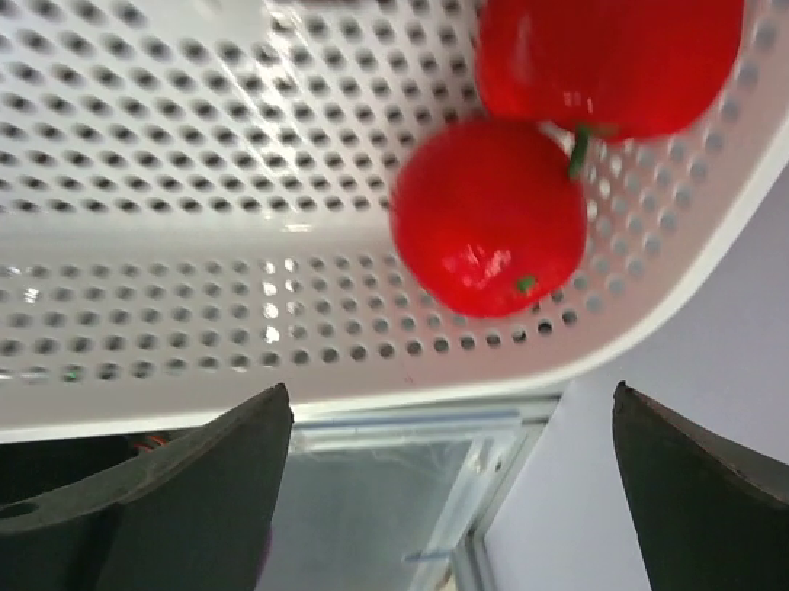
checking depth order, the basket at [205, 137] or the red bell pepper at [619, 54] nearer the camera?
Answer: The red bell pepper
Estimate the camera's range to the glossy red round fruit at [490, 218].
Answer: Roughly 19.7 centimeters
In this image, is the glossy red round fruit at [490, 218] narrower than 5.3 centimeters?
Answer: No
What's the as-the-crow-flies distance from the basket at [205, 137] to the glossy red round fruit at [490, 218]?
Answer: Roughly 11.6 centimeters
